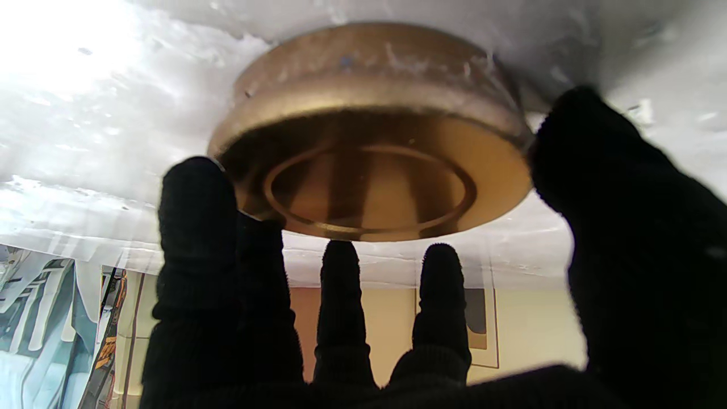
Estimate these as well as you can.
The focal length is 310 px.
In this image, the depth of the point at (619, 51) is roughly 6.3 centimetres.
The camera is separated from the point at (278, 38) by 6.6 centimetres.
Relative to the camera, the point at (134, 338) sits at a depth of 58.7 centimetres.
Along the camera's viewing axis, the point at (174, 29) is 6.6 centimetres out.
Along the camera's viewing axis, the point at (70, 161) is 12.9 centimetres out.
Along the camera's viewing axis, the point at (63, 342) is 78.1 centimetres out.
